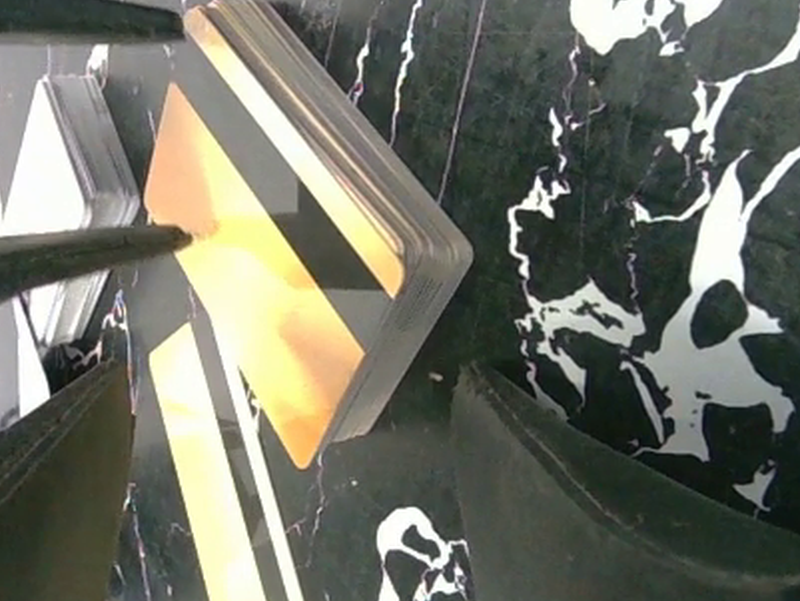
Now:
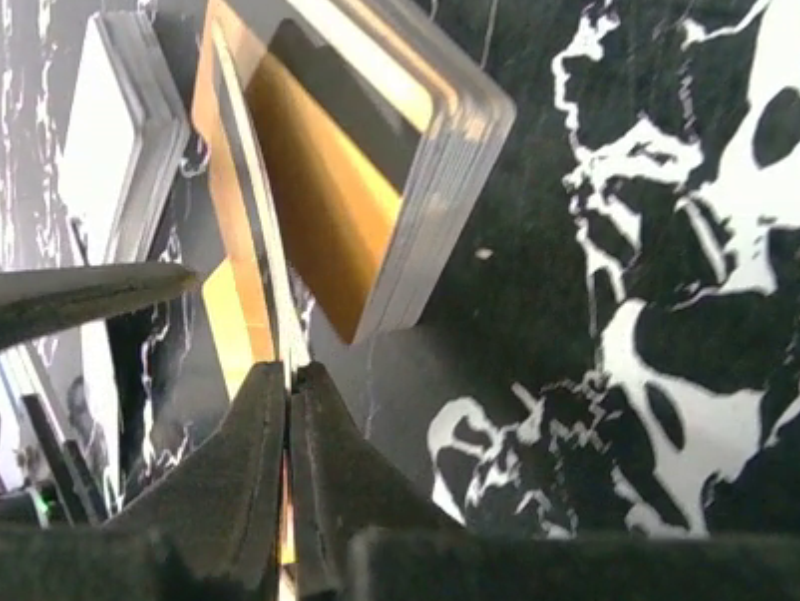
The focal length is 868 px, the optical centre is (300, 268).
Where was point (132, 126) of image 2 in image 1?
[81, 196]
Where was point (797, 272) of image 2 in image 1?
[728, 447]
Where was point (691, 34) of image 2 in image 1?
[638, 214]
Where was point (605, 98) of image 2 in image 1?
[556, 256]
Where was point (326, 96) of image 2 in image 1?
[290, 218]
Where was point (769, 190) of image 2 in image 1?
[705, 369]
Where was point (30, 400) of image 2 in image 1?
out of view
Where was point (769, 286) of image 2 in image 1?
[702, 455]
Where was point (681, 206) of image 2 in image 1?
[624, 368]
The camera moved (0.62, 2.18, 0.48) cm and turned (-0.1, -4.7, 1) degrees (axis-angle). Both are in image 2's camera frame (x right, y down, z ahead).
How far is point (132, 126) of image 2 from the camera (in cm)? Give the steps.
Same point in image 1: (81, 196)
Lens distortion: small
Without the rotation = (81, 196) rotated by (0.1, 4.7, -1) degrees = (154, 199)
Disparity in y = 199 - 126 = 73 px
Pixels from centre = 199 - 268 = -69 px
Depth = (focal length × move down - pixels from centre × move ahead) / disparity = (868 × 2.18 - (-69) × 0.48) / 73 = (1892.24 - (-33.12)) / 73 = 1925.36 / 73 = 26.4 cm
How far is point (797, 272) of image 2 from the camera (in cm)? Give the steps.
Same point in image 1: (728, 447)
Lens distortion: small
Without the rotation = (728, 447) rotated by (0.1, 4.7, -1) degrees = (824, 445)
Disparity in y = 445 - 272 = 173 px
Pixels from centre = 445 - 268 = 177 px
Depth = (focal length × move down - pixels from centre × move ahead) / disparity = (868 × 2.18 - 177 × 0.48) / 173 = (1892.24 - 84.96) / 173 = 1807.28 / 173 = 10.4 cm
